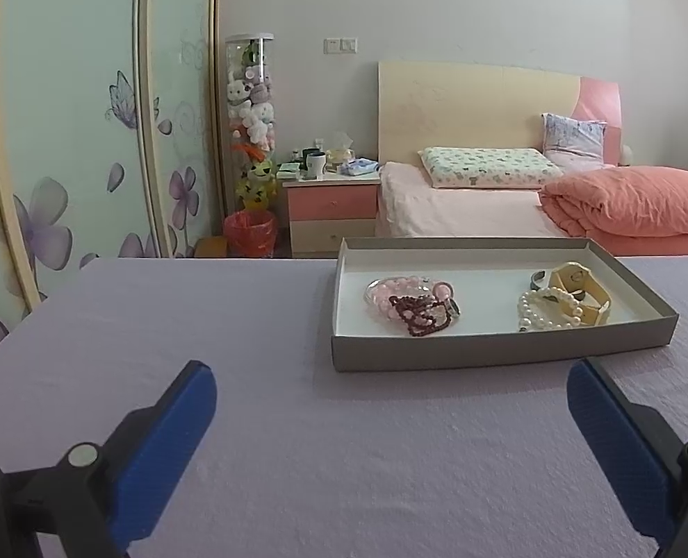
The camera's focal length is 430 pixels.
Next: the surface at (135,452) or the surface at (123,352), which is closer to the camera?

the surface at (135,452)

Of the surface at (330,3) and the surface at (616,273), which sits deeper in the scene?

the surface at (330,3)

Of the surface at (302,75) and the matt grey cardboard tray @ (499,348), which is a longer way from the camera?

the surface at (302,75)

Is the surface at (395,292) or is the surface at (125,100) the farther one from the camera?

the surface at (125,100)

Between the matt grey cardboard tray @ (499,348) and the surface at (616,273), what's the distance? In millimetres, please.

231 millimetres

